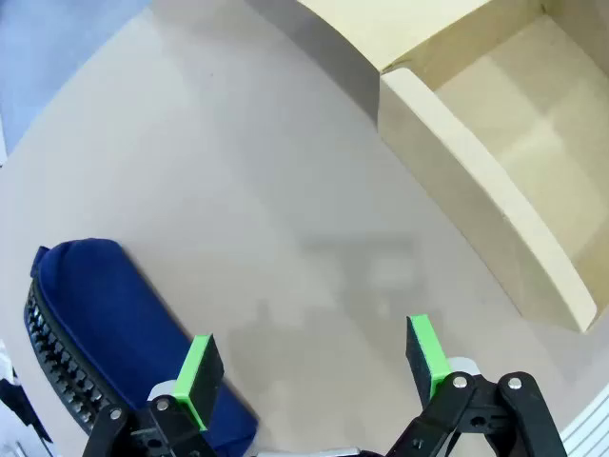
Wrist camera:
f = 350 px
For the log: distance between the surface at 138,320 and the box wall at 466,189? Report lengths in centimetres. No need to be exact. 24 centimetres
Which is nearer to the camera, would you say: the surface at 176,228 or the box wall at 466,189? The box wall at 466,189
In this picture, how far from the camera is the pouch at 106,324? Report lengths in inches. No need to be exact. 8 inches
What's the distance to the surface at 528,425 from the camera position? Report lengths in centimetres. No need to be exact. 7 centimetres
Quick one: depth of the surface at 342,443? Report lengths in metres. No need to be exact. 0.24 metres
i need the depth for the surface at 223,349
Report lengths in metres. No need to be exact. 0.26 metres
